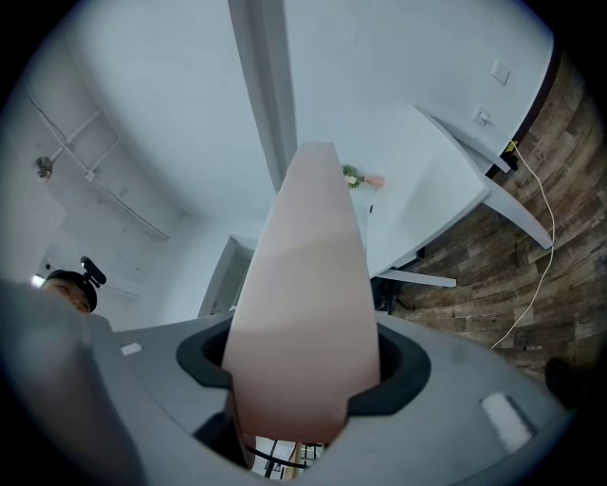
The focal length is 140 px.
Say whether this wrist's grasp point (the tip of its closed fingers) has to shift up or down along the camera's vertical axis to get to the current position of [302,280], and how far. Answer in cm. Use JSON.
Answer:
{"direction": "up", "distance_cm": 3.0}

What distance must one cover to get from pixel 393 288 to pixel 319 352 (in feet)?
6.288

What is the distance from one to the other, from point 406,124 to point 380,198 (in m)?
0.466

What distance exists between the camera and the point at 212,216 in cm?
169.8

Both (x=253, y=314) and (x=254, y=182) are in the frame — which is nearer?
(x=253, y=314)

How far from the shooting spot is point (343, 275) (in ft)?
0.274

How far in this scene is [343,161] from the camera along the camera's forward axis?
844 mm

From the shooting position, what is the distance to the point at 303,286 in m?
0.079

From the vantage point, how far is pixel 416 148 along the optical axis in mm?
431

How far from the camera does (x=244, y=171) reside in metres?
0.903

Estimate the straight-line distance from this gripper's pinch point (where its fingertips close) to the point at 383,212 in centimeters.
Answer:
86.0

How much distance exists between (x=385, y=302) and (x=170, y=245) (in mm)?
3032

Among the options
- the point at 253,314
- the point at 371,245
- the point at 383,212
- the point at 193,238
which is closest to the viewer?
the point at 253,314

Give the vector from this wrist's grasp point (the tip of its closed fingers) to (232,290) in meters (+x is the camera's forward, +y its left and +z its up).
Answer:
(3.523, 1.945, -1.338)

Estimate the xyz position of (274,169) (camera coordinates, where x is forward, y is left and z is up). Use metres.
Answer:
(0.932, 0.200, 0.501)

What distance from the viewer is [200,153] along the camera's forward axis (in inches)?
31.16

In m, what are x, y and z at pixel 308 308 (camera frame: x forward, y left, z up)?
(0.071, -0.003, -0.036)

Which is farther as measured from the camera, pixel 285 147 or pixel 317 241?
pixel 285 147

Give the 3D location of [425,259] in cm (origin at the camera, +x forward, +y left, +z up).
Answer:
(124.5, -130.1, -19.9)

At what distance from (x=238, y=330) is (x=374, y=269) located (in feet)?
2.786

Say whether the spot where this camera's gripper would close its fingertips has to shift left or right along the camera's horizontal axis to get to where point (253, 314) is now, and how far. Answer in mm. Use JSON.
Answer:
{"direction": "left", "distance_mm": 19}

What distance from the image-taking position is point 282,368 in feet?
0.171

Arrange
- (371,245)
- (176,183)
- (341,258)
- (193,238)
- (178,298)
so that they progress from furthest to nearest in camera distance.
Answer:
(193,238), (178,298), (176,183), (371,245), (341,258)

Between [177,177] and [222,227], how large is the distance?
0.748m

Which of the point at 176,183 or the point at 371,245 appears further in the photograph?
the point at 176,183

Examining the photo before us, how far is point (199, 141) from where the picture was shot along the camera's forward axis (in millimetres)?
705

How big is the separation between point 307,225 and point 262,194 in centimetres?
110.4
